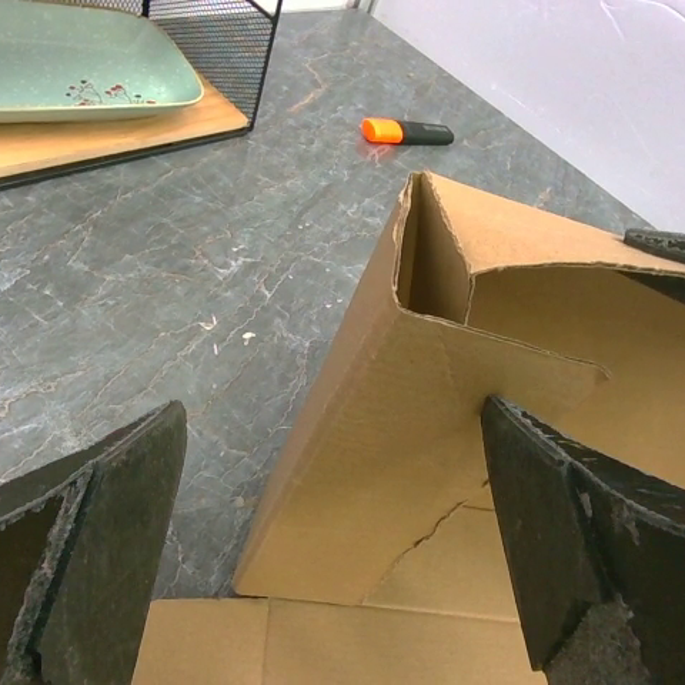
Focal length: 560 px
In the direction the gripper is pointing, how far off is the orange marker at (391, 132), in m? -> 0.409 metres
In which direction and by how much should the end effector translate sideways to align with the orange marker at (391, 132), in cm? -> 5.0 centimetres to the right
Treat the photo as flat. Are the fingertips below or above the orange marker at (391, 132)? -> below
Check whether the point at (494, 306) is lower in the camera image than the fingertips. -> no
